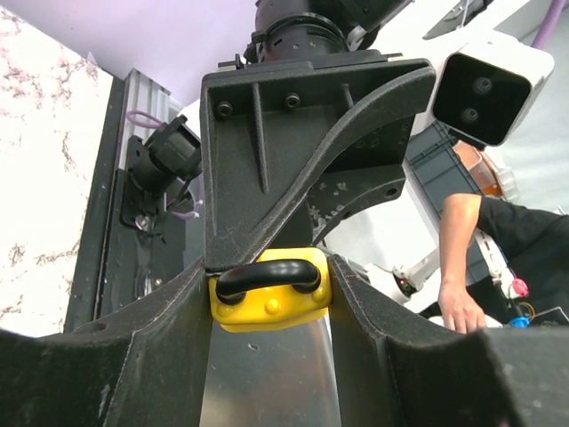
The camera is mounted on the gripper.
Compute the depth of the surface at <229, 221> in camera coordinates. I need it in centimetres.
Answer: 13.1 cm
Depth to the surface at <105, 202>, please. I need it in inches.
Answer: 20.3 in
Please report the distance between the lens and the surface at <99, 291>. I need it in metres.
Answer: 0.441 m
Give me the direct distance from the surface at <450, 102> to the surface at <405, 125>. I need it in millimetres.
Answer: 32 mm
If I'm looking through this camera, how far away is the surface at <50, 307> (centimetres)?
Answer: 38.3 cm
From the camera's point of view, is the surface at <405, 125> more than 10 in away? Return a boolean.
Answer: false
